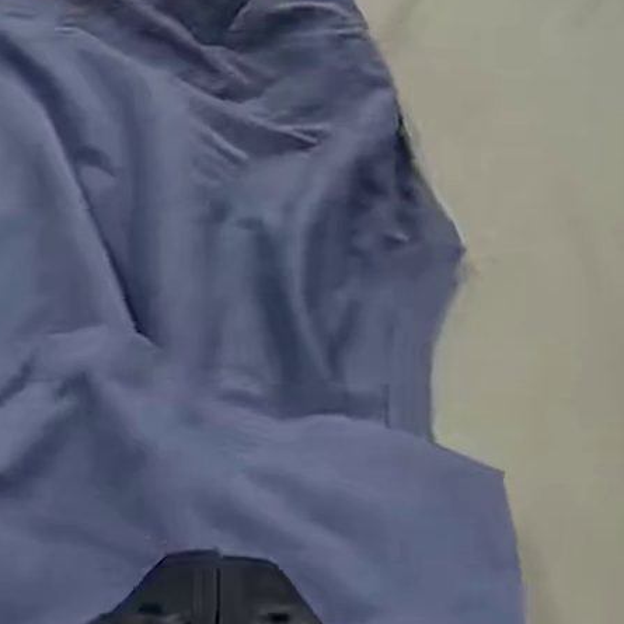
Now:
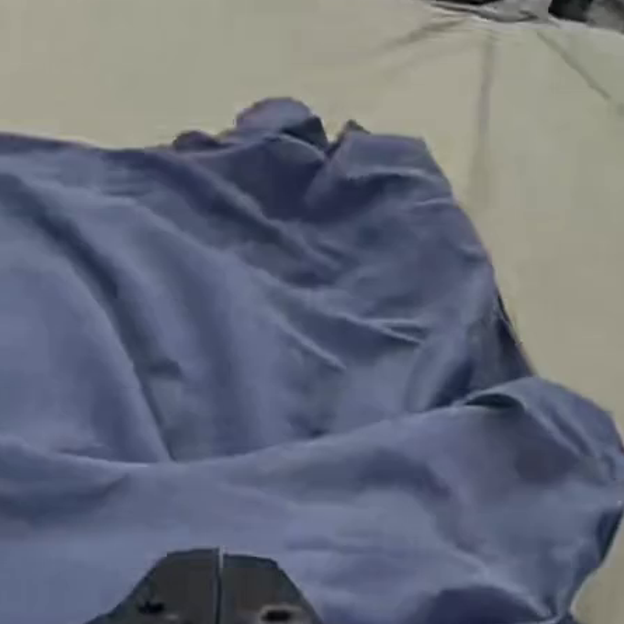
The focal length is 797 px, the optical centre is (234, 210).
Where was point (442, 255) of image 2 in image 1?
[349, 77]
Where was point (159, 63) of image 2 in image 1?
out of view
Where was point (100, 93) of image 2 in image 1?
out of view
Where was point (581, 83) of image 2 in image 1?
out of view
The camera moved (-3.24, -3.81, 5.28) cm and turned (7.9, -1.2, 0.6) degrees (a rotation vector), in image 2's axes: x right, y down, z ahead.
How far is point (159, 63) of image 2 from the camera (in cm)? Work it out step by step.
In image 1: out of view, so can't triangulate
Depth ~ 66.0 cm
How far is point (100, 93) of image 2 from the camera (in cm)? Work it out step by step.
In image 1: out of view, so can't triangulate
Depth ~ 59.7 cm
